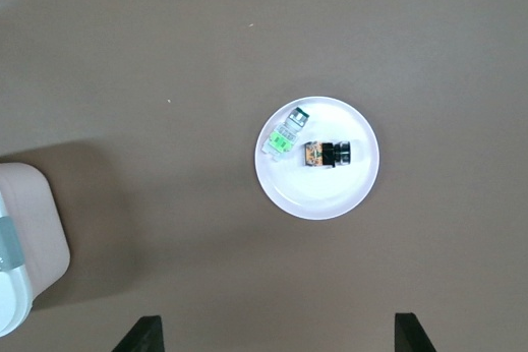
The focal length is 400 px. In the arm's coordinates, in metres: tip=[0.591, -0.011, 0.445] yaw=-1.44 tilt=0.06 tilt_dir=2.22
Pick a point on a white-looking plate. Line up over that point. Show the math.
White-looking plate: at (312, 192)
Where the gripper would land: (308, 176)
Gap right in the image ≈ 0.006 m
Gap up in the image ≈ -0.026 m
Image right, in the arm's axes = (cos(yaw), sin(yaw)) = (cos(-1.44), sin(-1.44)) = (0.130, -0.991)
Image up, in the arm's axes = (-sin(yaw), cos(yaw)) = (0.991, 0.130)
Move = gap right × image right + gap up × image up = 0.006 × (0.130, -0.991) + (-0.026) × (0.991, 0.130) = (-0.025, -0.009) m
Goal = tip + move = (0.591, -0.011) + (-0.025, -0.009) = (0.566, -0.020) m
Length of the move = √((-0.025)² + (-0.009)²) = 0.027 m
Lined up already (within 0.02 m)? 0.027 ≥ 0.02, so no
